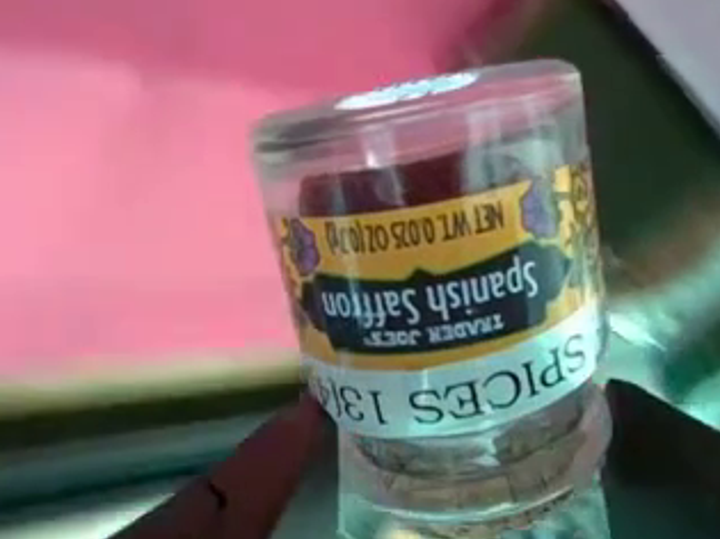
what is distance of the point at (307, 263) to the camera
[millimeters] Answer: The point at (307, 263) sits about 82 mm away.
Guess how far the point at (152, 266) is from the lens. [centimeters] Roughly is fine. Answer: That's 23 cm.
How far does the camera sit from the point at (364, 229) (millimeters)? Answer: It's about 77 mm away.
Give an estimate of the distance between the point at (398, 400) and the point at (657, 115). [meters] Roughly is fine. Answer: 0.09 m or so.
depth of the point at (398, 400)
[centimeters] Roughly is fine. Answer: The camera is 8 cm from the point at (398, 400).
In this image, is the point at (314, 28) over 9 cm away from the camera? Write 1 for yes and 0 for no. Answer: 1
